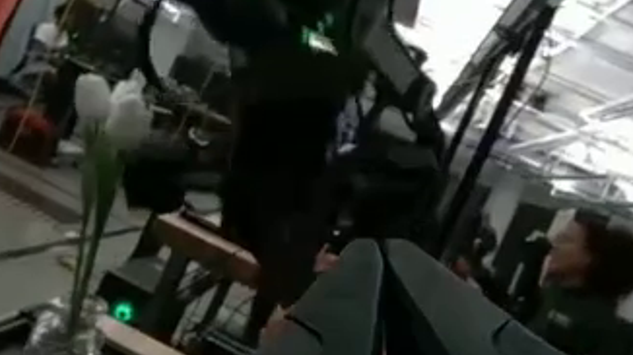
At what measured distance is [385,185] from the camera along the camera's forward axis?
1.286 feet

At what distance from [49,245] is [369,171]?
3766mm

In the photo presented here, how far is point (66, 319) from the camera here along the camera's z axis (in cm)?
60.6

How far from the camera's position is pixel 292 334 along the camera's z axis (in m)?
0.071

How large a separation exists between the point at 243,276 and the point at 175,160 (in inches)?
57.62

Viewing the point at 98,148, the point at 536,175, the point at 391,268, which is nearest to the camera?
the point at 391,268

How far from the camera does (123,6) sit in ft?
18.707

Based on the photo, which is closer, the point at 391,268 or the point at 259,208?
the point at 391,268

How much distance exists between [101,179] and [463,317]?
0.528 meters

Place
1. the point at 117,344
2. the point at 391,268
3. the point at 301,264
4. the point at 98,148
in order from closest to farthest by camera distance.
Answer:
the point at 391,268
the point at 301,264
the point at 98,148
the point at 117,344

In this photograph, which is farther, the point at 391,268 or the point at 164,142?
the point at 164,142

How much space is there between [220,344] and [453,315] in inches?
110.43

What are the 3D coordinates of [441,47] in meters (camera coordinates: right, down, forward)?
(1.083, -1.123, 5.387)

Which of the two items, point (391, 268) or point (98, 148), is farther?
point (98, 148)

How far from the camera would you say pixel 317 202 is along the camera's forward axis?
345 millimetres

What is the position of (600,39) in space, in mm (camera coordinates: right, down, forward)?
(2234, -1082, 4853)

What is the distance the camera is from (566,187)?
18.504 ft

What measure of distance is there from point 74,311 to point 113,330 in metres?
0.280

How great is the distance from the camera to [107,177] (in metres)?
0.561

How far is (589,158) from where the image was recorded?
559.6 cm

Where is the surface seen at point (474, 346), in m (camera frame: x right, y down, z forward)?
(0.017, 0.018, 0.068)

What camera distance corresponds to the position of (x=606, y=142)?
5546mm
